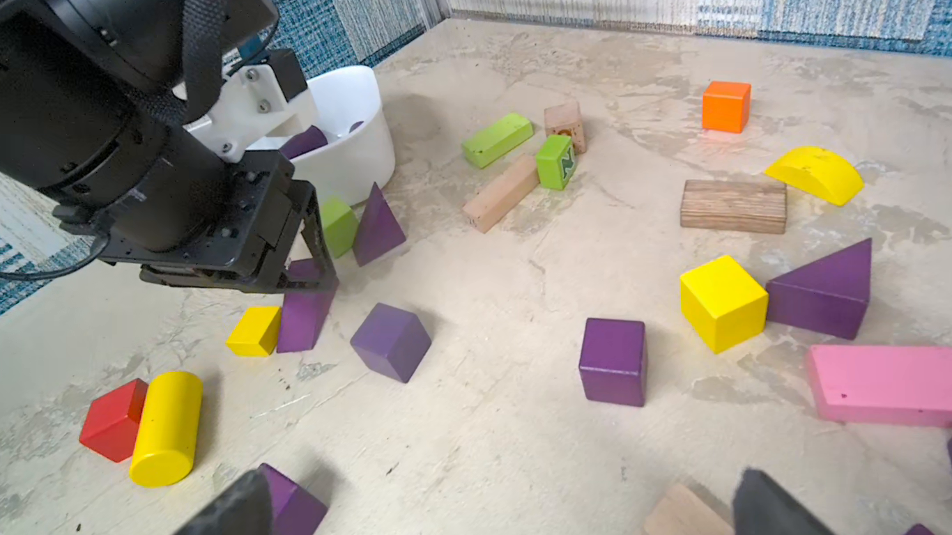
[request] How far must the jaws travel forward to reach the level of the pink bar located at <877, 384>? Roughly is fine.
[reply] 9 cm
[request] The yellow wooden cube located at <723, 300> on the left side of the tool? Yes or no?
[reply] no
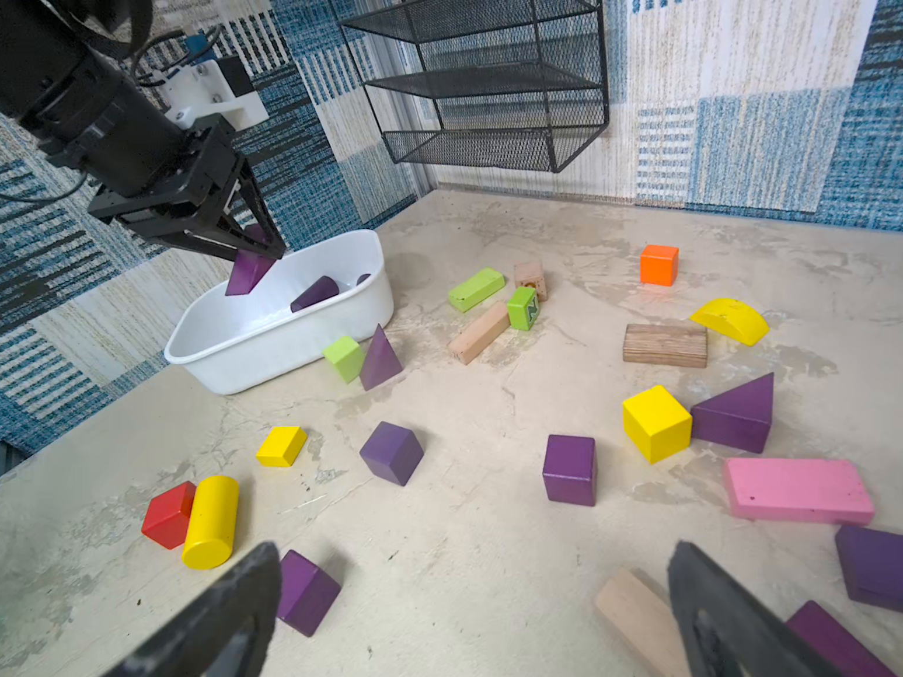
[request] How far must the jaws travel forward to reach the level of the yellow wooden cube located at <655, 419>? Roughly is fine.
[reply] 14 cm
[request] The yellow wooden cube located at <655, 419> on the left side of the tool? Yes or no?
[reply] no
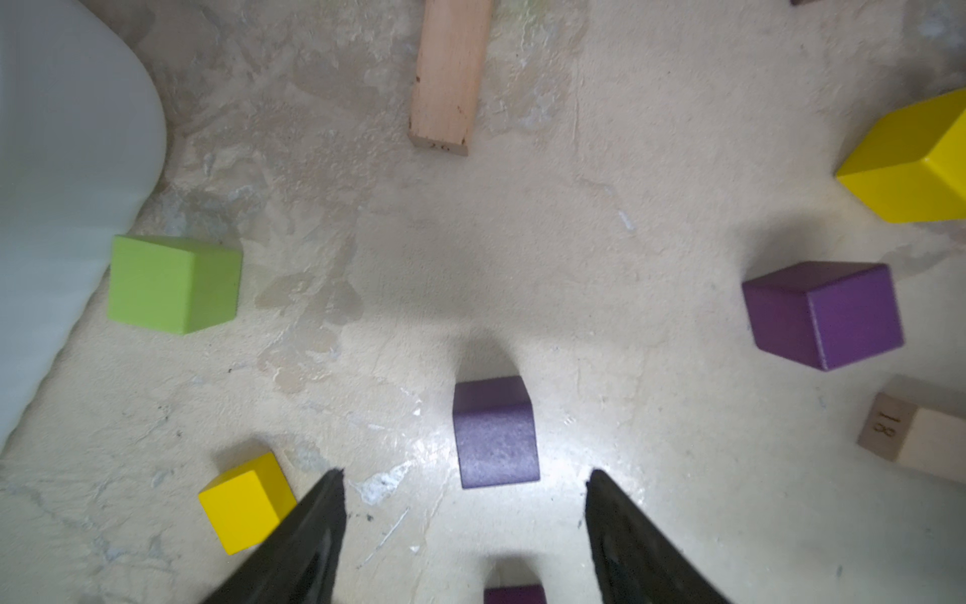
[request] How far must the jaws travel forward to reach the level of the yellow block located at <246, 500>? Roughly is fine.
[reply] 3 cm
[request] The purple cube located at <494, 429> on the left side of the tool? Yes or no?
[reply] no
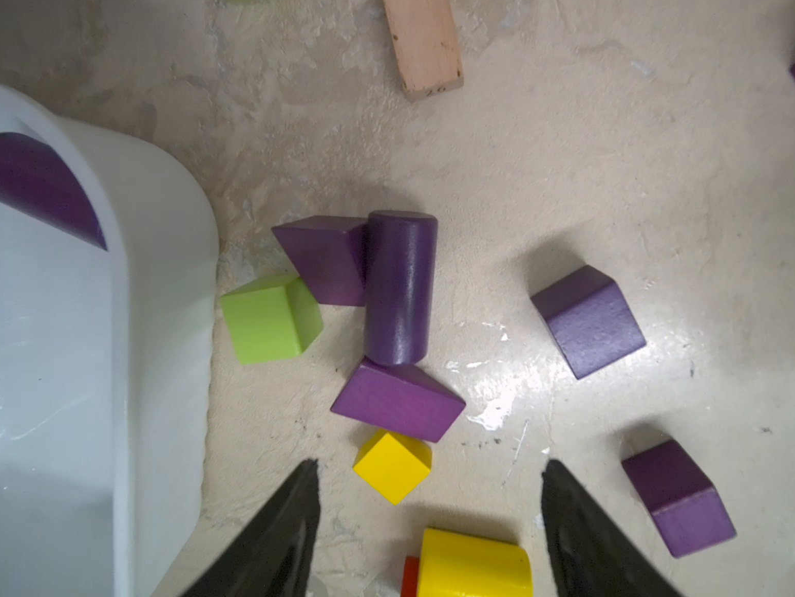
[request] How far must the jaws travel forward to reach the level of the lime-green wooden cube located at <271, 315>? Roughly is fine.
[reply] 6 cm
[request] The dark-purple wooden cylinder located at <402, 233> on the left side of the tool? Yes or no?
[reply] yes
